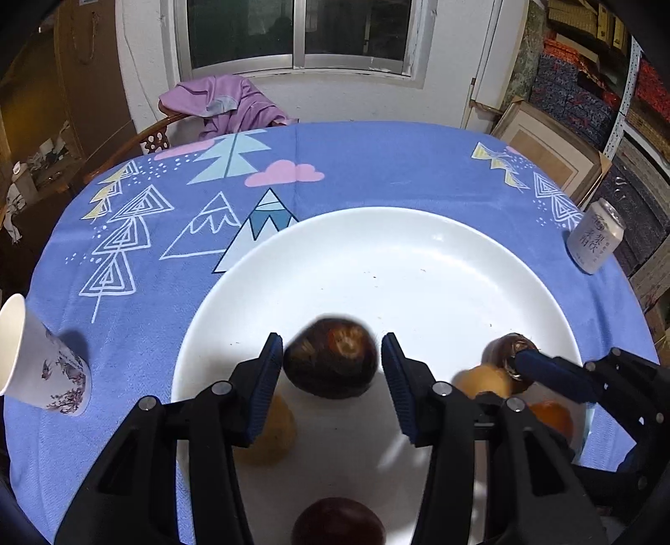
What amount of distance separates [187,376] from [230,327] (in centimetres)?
3.8

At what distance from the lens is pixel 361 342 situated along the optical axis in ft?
0.424

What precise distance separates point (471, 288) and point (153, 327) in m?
0.240

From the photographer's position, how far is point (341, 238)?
0.179 meters

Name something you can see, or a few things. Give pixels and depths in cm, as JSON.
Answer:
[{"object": "chair", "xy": [138, 140], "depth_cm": 60.1}]

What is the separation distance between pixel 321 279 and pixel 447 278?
95 millimetres

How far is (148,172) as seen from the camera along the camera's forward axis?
0.904 feet

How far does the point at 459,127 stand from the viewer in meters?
1.117

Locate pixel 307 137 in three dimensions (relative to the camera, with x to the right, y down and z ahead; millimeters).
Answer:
(-32, -190, 317)

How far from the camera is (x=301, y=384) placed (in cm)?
12.3

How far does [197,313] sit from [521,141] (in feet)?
4.726

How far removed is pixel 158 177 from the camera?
269 millimetres

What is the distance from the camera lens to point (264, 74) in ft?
2.773

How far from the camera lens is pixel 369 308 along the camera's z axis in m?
0.167

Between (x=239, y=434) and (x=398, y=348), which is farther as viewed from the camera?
(x=398, y=348)

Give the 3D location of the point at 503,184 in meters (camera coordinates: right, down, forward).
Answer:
(0.253, -0.135, 0.299)

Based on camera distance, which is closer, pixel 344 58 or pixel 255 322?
pixel 255 322

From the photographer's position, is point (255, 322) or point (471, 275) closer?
point (255, 322)
